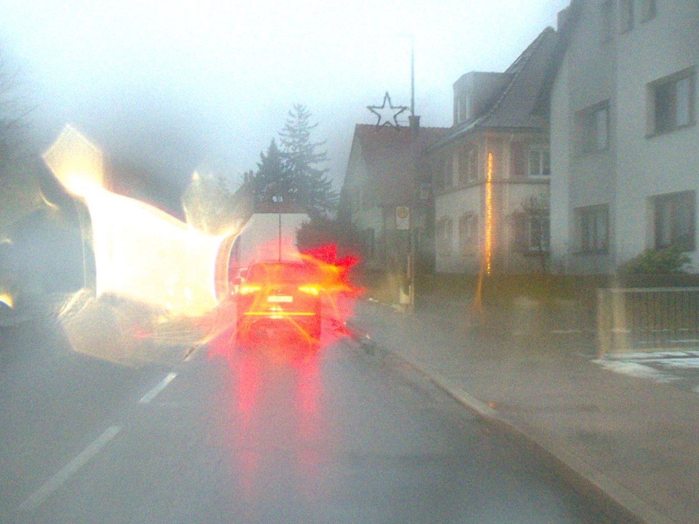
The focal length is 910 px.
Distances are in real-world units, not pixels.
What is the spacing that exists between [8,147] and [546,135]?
2189cm

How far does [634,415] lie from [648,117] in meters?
16.4

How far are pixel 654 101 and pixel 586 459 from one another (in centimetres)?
1878

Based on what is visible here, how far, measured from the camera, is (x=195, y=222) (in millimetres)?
23608

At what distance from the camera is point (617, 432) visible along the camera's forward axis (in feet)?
26.1

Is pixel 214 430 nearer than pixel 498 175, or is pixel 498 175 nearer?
pixel 214 430

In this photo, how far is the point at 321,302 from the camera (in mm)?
18478

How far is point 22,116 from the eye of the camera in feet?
127

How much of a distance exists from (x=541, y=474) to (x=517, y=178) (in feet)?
99.1

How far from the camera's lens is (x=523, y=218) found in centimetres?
3650

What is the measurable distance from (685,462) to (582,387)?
4132mm

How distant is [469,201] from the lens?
127 ft

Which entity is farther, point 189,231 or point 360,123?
point 360,123

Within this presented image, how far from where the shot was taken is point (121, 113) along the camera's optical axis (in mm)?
23022

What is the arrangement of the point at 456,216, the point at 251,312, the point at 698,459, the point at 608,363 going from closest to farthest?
the point at 698,459 < the point at 608,363 < the point at 251,312 < the point at 456,216

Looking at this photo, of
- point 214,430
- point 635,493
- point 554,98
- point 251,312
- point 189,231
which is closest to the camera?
point 635,493

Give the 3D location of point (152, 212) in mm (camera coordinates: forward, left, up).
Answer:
(23050, 5016, 1201)

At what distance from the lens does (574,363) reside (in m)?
13.1

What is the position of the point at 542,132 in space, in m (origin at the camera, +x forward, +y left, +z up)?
(36.42, -7.70, 4.94)

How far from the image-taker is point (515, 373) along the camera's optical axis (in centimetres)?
1248

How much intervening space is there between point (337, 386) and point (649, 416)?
4.22 meters

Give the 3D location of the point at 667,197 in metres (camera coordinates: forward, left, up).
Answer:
(23.29, -8.14, 1.58)

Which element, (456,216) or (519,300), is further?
(456,216)
